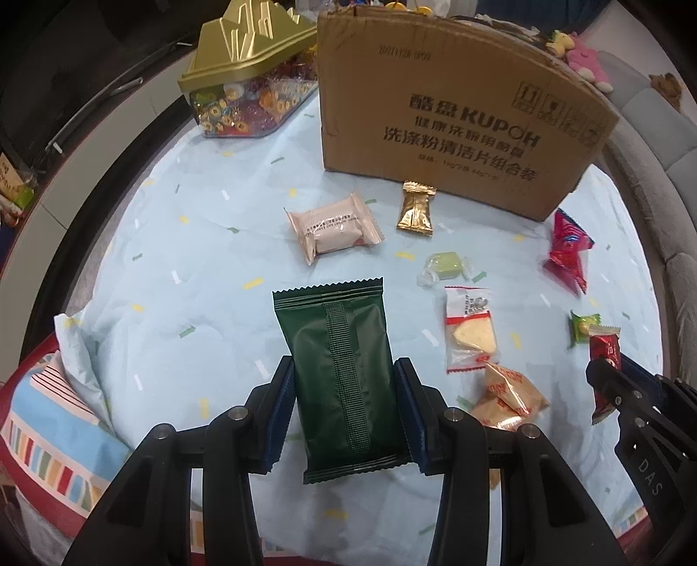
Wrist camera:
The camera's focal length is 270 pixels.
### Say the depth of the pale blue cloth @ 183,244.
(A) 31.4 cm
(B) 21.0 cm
(B)

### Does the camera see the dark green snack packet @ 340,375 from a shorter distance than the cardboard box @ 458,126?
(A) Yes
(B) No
(A)

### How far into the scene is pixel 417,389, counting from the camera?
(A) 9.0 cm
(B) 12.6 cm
(A)

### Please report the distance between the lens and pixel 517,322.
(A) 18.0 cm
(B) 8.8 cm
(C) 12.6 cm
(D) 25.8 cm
(A)

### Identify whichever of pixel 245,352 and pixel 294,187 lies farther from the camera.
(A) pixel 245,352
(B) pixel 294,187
(B)

